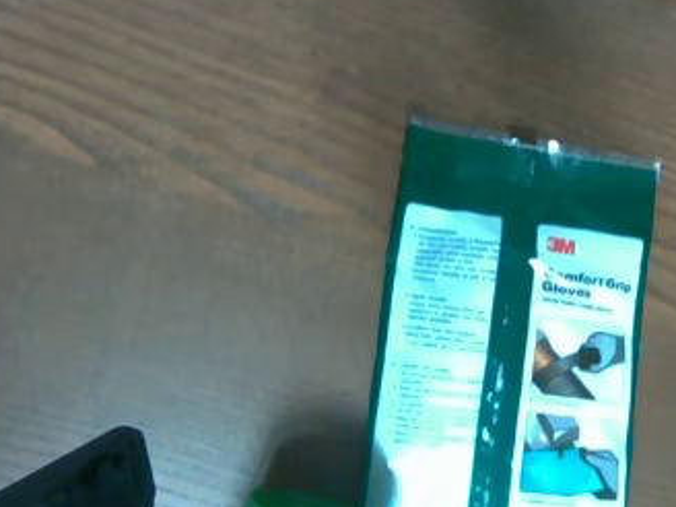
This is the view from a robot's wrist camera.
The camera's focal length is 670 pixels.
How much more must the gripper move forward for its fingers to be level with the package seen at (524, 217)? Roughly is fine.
Approximately 248 mm.

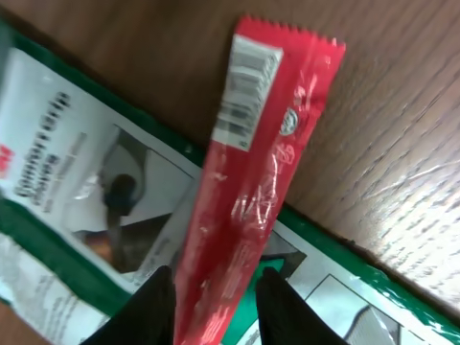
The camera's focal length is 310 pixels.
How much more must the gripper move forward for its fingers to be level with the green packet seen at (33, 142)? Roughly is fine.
Approximately 45 mm.

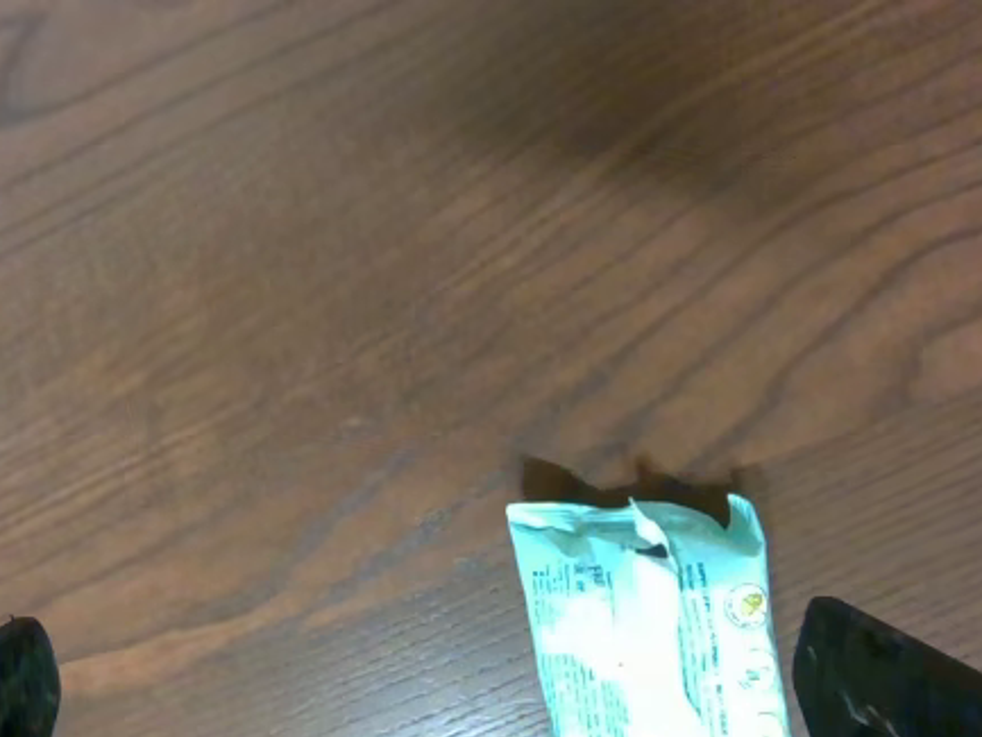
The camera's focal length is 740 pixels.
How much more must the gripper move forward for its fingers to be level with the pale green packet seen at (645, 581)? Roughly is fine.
Approximately 106 mm.

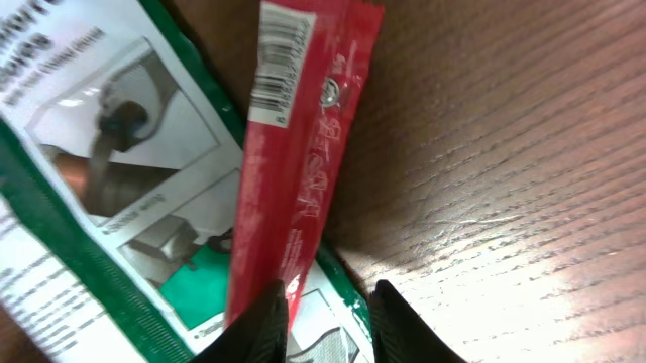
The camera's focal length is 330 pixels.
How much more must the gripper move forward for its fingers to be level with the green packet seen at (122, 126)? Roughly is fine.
Approximately 27 mm.

